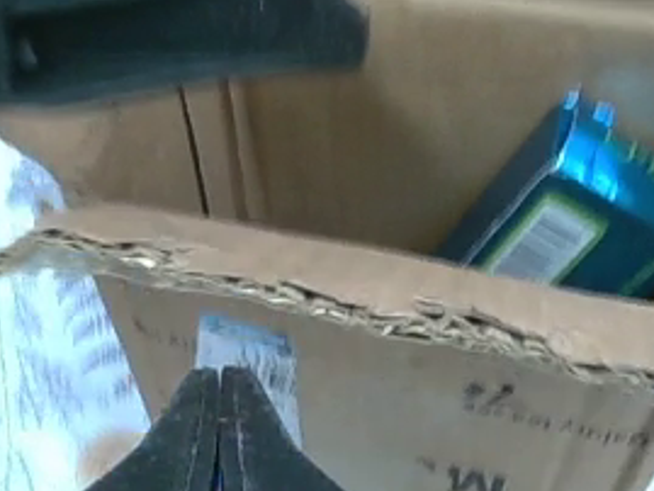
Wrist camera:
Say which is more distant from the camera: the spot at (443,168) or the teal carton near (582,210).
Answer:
the spot at (443,168)
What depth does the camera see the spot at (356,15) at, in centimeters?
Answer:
about 20cm
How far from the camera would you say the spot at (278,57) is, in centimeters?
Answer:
about 20cm
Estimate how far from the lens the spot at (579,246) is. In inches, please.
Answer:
about 11in
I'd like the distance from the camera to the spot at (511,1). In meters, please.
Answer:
about 0.28m
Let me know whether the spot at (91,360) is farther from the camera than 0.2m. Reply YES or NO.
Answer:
YES
